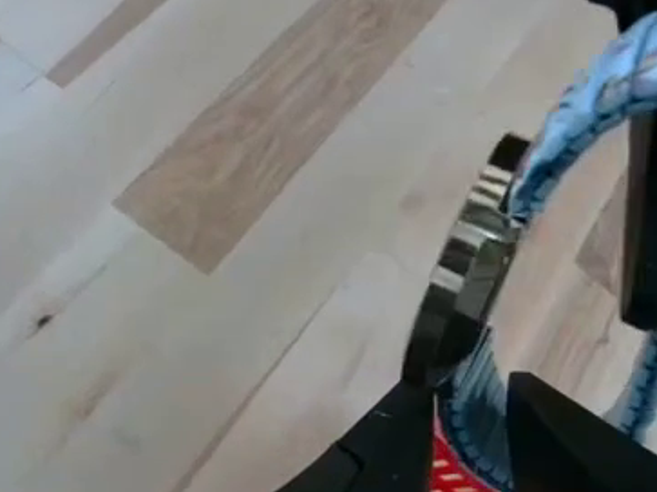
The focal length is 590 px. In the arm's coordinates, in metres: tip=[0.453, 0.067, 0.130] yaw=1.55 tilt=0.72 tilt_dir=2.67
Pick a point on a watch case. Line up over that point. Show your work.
Watch case: at (466, 293)
Going straight down, the gripper lands at: (474, 397)
Gap right in the picture ≈ -0.014 m
Gap up in the picture ≈ 0.012 m
Picture right, in the arm's axes = (cos(yaw), sin(yaw)) = (cos(1.55), sin(1.55)) = (0.021, 1.000)
Picture up, in the arm's axes = (-sin(yaw), cos(yaw)) = (-1.000, 0.021)
Move = gap right × picture right + gap up × picture up = -0.014 × (0.021, 1.000) + 0.012 × (-1.000, 0.021) = (-0.012, -0.014) m
New position = tip + move = (0.453, 0.067) + (-0.012, -0.014) = (0.441, 0.053) m
Length of the move = √((-0.012)² + (-0.014)²) = 0.018 m
Lined up to begin with (within 0.02 m)? 0.018 < 0.02, so yes
